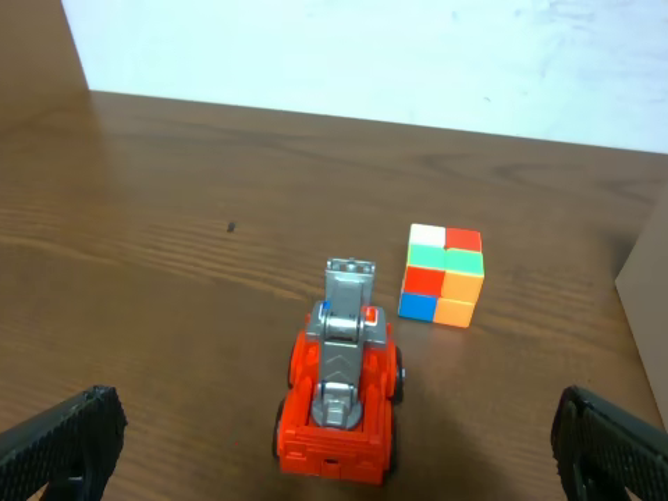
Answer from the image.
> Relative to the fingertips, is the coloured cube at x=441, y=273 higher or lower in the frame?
higher
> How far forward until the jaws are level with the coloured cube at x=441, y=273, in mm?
around 185 millimeters
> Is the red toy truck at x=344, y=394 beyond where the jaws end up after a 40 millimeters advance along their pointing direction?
yes
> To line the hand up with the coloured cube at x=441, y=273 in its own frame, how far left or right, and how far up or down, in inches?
right 2.8 inches; down 2.7 inches
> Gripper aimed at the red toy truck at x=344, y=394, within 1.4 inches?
no
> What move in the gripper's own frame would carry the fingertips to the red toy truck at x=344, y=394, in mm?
right 7 millimeters; down 81 millimeters; forward 89 millimeters
